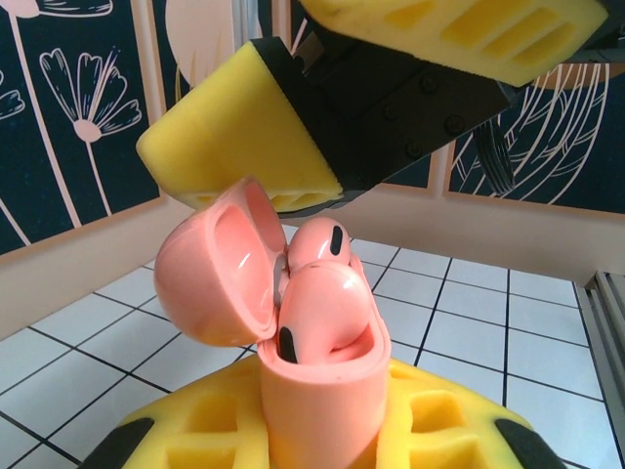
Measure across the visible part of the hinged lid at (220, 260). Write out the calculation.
Physical span ~ 2.2 cm
Opposite edges: (193, 215), (267, 338)
Apparent span = sqrt((267 - 193)**2 + (338 - 215)**2) = 144 px
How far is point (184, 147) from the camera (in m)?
0.093
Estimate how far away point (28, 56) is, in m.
0.477
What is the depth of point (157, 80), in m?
0.659
